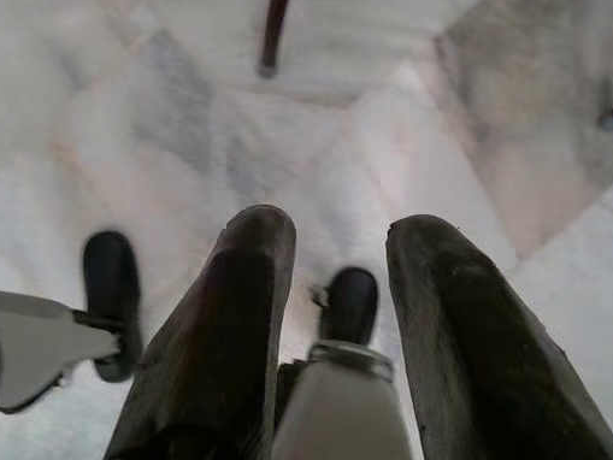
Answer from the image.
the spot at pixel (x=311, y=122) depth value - 64.8 centimetres.
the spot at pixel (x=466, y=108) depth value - 64.9 centimetres.
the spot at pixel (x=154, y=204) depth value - 65.1 centimetres.
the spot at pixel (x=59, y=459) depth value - 66.4 centimetres.
